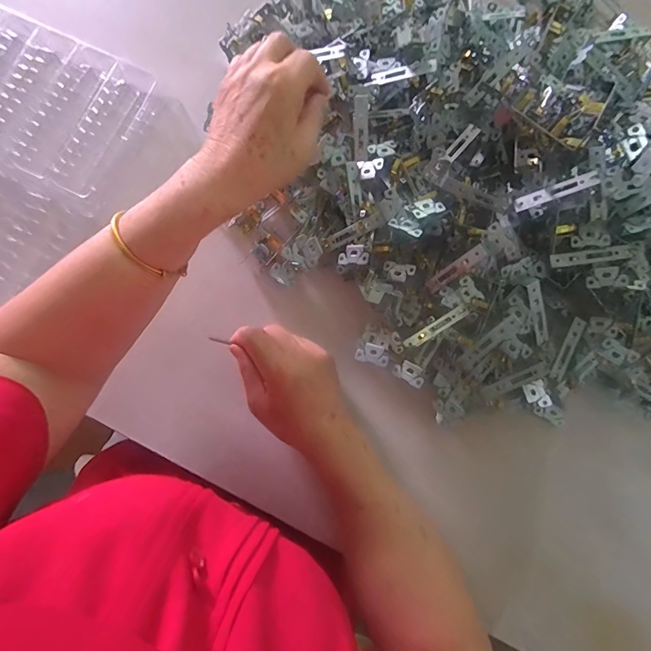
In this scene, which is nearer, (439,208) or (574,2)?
(439,208)

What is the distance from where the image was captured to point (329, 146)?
0.399 meters

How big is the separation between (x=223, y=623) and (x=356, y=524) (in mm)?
156

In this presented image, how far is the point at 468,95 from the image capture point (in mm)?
394

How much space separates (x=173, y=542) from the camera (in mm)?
244

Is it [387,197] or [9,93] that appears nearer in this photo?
[387,197]

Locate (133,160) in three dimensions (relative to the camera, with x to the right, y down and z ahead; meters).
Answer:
(-0.233, -0.201, 0.479)

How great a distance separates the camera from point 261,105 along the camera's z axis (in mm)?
284

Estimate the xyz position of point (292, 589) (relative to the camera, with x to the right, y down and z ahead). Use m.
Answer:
(-0.021, 0.174, 0.256)

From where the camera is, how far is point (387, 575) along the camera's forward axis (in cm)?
34.0

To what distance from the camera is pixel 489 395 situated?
38.4cm

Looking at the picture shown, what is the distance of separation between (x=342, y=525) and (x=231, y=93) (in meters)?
0.382

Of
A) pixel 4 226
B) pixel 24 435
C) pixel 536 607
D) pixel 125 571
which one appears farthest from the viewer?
pixel 4 226

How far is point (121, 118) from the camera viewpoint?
0.477m

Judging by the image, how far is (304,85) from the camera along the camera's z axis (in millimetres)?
295

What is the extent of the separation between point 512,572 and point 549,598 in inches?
1.51

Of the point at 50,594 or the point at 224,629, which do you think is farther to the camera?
the point at 224,629

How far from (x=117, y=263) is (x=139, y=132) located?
26.3 cm

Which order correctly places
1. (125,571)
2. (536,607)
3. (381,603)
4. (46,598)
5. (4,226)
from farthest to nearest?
(4,226) → (536,607) → (381,603) → (125,571) → (46,598)

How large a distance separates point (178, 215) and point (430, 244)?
270 mm

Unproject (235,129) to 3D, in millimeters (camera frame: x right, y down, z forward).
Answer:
(-67, -146, 292)

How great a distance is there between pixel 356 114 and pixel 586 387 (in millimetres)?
380

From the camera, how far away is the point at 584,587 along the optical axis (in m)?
0.381
